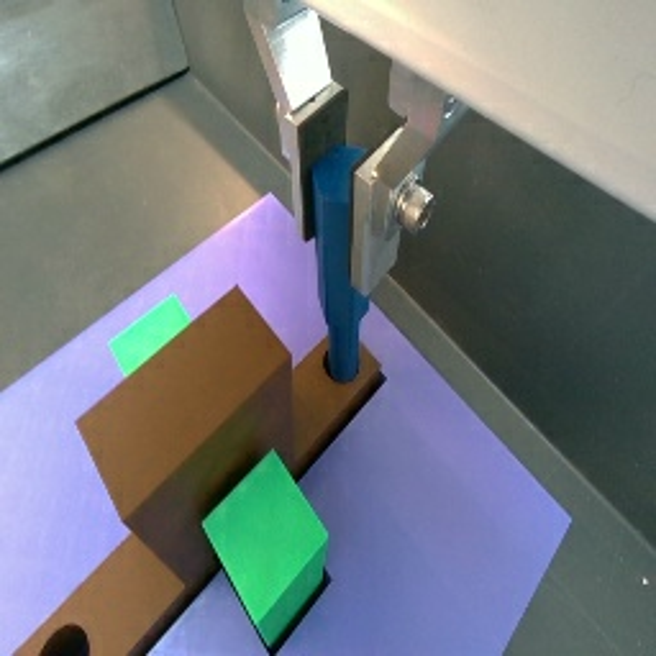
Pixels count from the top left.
- How far off is the point at 582,262 from whoever took this picture in inches? Roughly is fine. Number only.
= 9
- So which is further, the point at 301,334 or the point at 506,393?
= point at 506,393
- Tell me how far into the scene the point at 37,334 sits, measured from the camera. I need it in inches. Roughly is fine. Number only.
= 11
- Can you tell how far the point at 103,339 is from the camera in inches? Roughly is fine. Number only.
= 9
